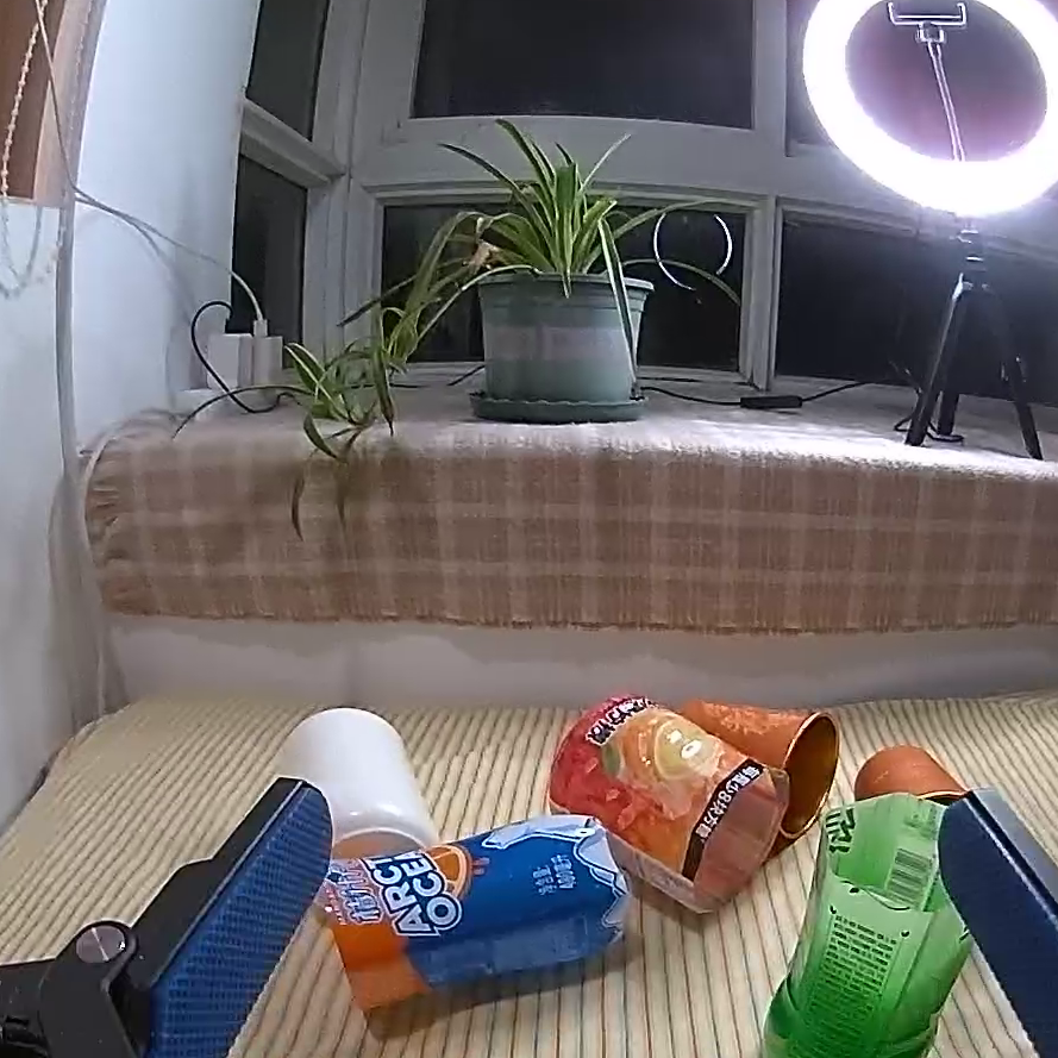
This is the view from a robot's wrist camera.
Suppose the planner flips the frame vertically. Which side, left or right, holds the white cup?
left
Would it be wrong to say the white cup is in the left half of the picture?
no
